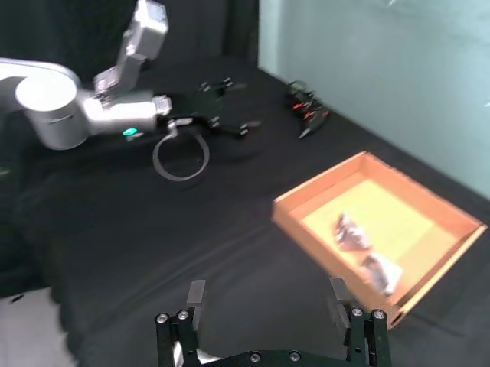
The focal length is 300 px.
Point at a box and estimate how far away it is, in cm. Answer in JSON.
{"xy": [412, 227], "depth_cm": 43.8}
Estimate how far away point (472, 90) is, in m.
0.683
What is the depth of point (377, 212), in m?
0.458
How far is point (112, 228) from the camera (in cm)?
41.1
